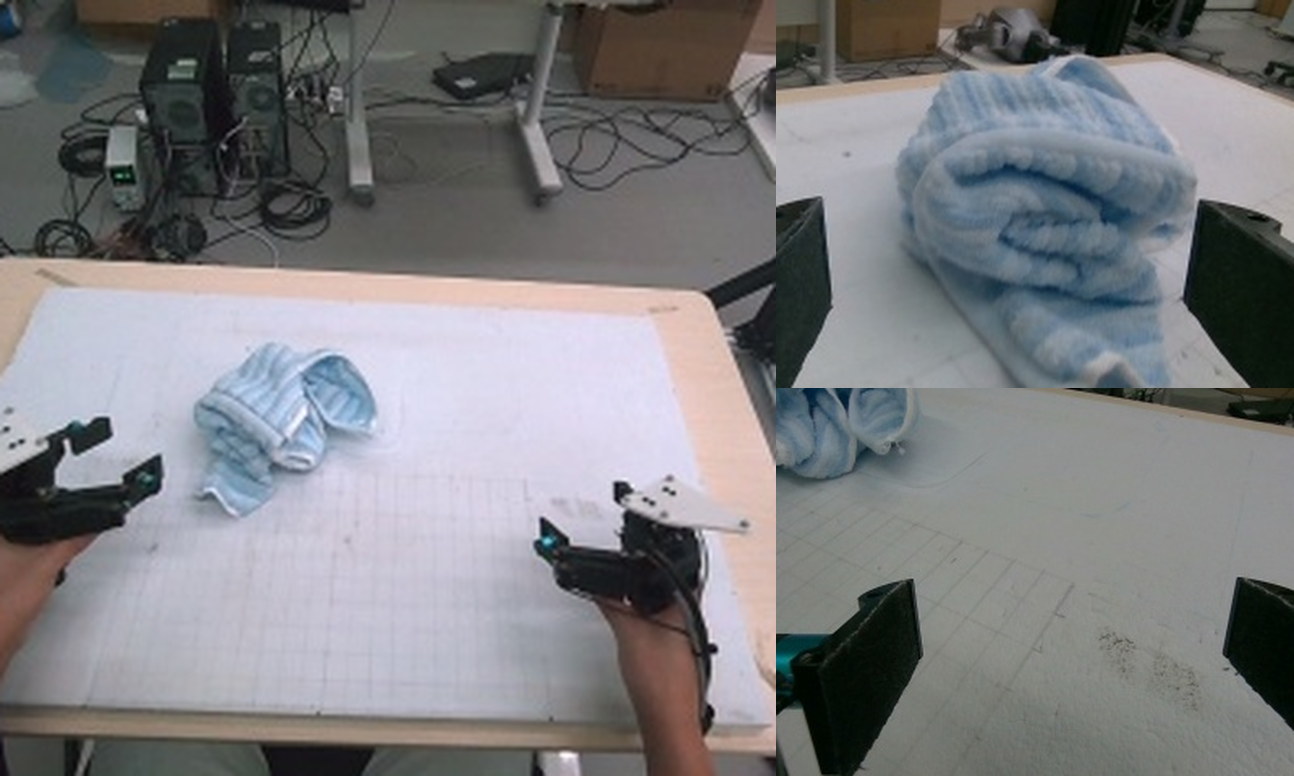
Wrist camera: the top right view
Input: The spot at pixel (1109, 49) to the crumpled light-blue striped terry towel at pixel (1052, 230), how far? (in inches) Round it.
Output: 56 in.
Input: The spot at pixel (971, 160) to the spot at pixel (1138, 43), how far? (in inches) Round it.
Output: 130 in.
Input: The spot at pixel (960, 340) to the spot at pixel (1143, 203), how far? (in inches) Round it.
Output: 4 in.
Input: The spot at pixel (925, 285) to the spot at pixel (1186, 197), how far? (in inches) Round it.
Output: 5 in.
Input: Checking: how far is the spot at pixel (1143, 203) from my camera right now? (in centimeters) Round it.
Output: 20 cm.
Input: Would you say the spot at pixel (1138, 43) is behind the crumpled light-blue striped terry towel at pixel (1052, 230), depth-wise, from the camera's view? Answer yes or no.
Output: Yes.
